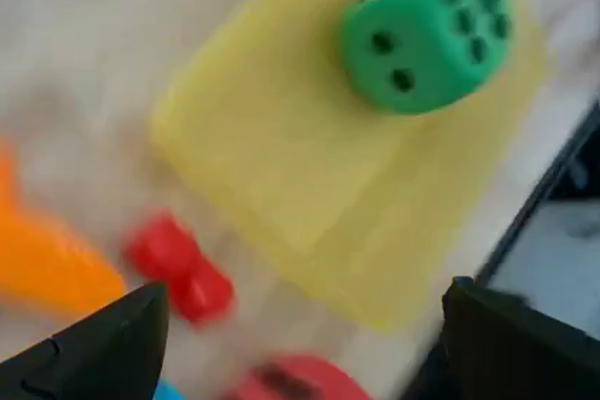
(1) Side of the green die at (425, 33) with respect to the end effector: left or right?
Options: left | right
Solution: right
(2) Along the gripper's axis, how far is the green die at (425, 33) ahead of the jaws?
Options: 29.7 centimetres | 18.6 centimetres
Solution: 18.6 centimetres
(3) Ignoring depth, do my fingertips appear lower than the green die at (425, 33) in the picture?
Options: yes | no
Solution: yes
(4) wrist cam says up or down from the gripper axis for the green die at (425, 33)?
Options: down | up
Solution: up
